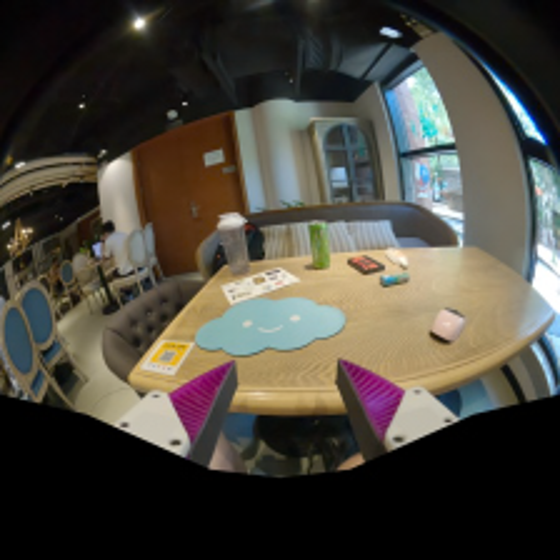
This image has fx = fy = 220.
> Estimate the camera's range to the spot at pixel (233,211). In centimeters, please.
314.0cm.
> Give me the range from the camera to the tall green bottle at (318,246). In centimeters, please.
67.2cm.
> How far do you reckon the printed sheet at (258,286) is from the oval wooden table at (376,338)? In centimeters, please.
38.6cm.
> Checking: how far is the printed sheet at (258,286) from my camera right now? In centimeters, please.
64.9cm.
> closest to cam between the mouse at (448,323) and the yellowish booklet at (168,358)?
The mouse.
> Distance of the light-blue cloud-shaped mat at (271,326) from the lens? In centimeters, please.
44.8cm.
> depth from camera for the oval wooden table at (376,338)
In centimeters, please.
35.5cm.
